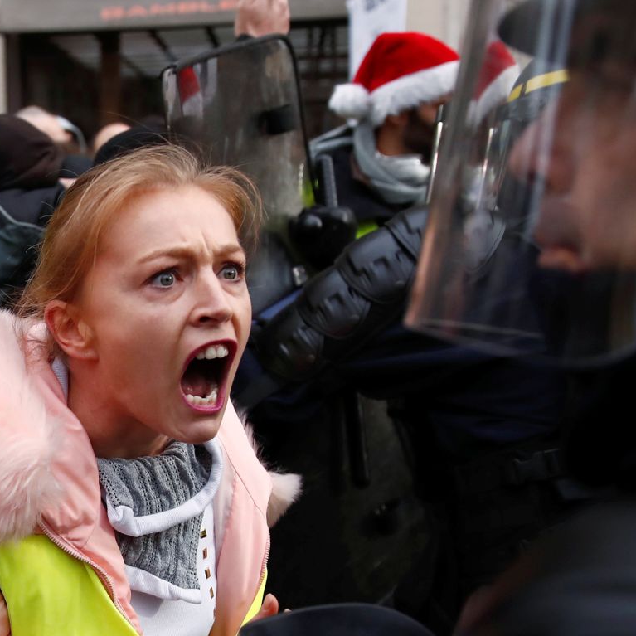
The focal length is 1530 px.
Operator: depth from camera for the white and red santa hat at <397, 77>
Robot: approximately 8.2 feet
